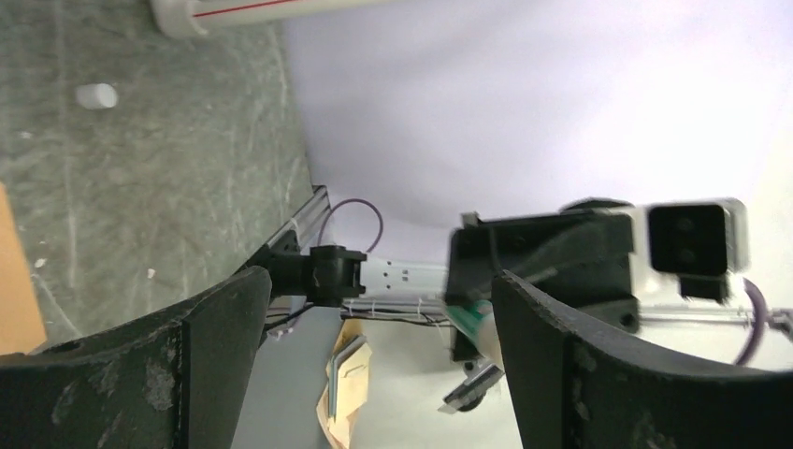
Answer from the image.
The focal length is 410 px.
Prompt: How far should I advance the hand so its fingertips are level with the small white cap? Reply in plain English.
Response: 21.0 cm ahead.

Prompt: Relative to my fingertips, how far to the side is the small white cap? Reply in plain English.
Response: 24.3 cm to the left, roughly.

